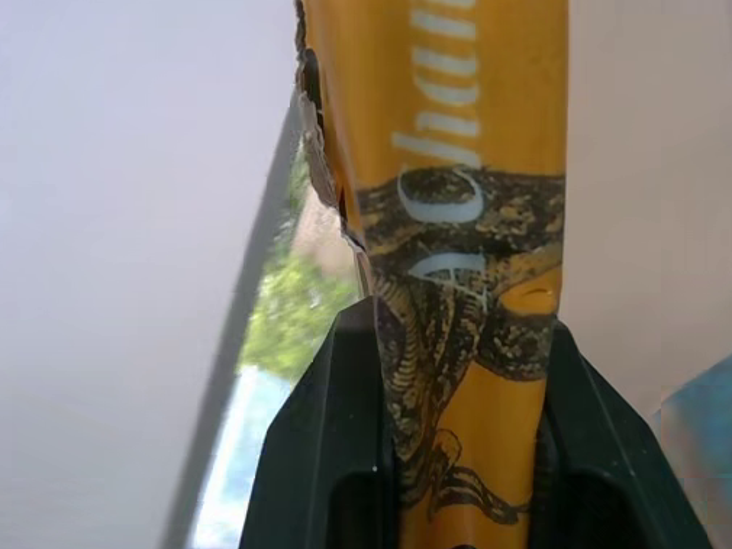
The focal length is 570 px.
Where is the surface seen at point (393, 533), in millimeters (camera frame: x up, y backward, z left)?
(-30, -64, -3)

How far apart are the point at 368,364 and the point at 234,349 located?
0.659 meters

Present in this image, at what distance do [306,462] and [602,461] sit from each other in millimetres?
31

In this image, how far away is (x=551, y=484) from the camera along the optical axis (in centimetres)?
6.1

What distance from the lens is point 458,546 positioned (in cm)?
6.4

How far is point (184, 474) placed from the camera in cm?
67.5

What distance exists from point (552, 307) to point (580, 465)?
17 millimetres

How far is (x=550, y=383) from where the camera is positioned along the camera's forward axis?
0.225 ft

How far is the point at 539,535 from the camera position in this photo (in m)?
0.062

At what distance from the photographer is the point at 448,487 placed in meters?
0.063

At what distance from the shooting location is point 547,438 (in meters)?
0.063

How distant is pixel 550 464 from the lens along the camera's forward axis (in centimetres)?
6.1

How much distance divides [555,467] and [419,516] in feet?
0.054

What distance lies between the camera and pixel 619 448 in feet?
0.200

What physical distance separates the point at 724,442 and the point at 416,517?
0.763 ft

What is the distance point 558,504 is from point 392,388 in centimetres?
2.2

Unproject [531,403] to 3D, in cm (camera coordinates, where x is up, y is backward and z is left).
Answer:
(-1.4, -6.0, -1.8)

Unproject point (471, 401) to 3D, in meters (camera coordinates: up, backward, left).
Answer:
(-0.014, -0.060, -0.011)
